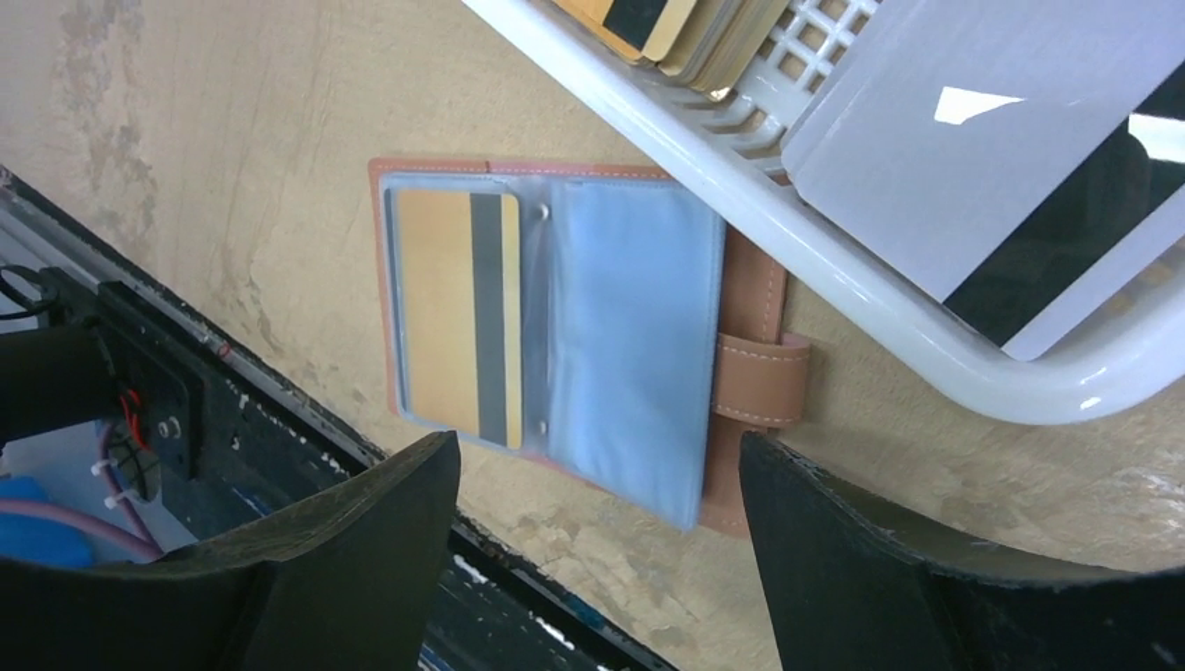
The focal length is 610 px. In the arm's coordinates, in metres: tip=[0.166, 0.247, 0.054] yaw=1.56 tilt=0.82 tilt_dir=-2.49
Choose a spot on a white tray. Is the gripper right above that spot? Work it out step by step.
White tray: pixel (713, 140)
Going straight down, the gripper lands at: (660, 416)
Gap right in the image ≈ 0.023 m
Gap up in the image ≈ 0.072 m
Image right, in the arm's axes = (cos(yaw), sin(yaw)) = (cos(1.56), sin(1.56)) = (0.011, 1.000)
Image up, in the arm's axes = (-sin(yaw), cos(yaw)) = (-1.000, 0.011)
Move = gap right × image right + gap up × image up = 0.023 × (0.011, 1.000) + 0.072 × (-1.000, 0.011) = (-0.072, 0.024) m
New position = tip + move = (0.166, 0.247) + (-0.072, 0.024) = (0.094, 0.271) m
Length of the move = √((-0.072)² + 0.024²) = 0.076 m
Lined up (within 0.02 m)? 0.076 ≥ 0.02, so no
